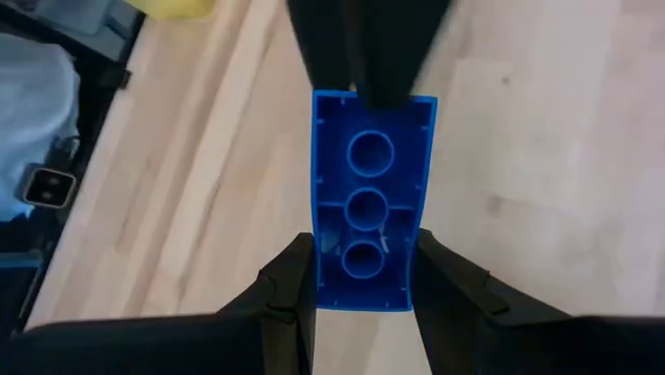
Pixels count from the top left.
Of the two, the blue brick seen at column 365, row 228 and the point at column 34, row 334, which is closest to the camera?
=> the point at column 34, row 334
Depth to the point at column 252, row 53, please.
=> 35.9 cm
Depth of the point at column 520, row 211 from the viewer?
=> 22.0 cm
